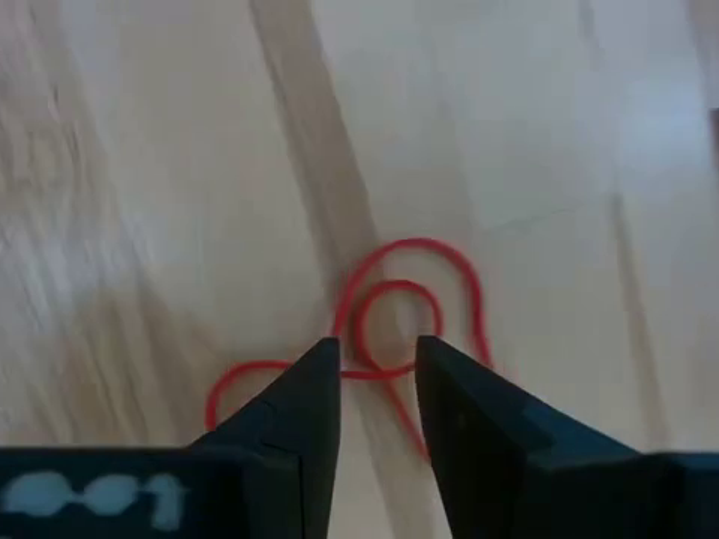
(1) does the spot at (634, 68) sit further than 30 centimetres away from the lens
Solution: Nope
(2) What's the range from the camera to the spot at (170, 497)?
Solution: 3.5 centimetres
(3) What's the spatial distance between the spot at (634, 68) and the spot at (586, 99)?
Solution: 1.8 centimetres
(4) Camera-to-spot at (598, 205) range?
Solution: 14.2 centimetres
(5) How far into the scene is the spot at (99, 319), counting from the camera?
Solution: 11.7 centimetres
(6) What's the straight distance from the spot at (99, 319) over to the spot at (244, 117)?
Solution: 6.2 centimetres
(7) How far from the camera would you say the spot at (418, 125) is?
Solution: 13.1 centimetres
